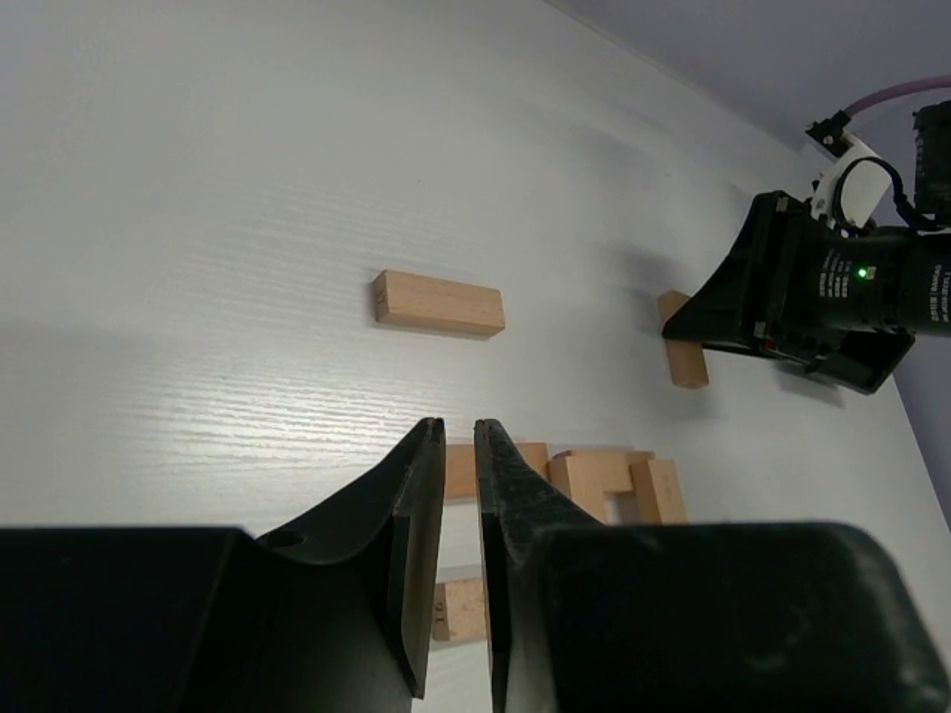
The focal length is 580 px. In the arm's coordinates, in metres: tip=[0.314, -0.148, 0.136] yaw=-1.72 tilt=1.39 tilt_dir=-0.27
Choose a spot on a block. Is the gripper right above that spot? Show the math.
Block: pixel (410, 300)
Spot straight below the gripper: (294, 517)
Gap right in the image ≈ 0.040 m
Gap up in the image ≈ 0.113 m
Image right, in the arm's axes = (cos(yaw), sin(yaw)) = (cos(-1.72), sin(-1.72)) = (-0.149, -0.989)
Image up, in the arm's axes = (-sin(yaw), cos(yaw)) = (0.989, -0.149)
Move = gap right * image right + gap up * image up = 0.040 * (-0.149, -0.989) + 0.113 * (0.989, -0.149) = (0.106, -0.056) m
New position = tip + move = (0.314, -0.148) + (0.106, -0.056) = (0.420, -0.204) m
Distance to move = sqrt(0.106^2 + (-0.056)^2) = 0.120 m
Lined up (within 0.02 m)? 0.120 >= 0.02, so no
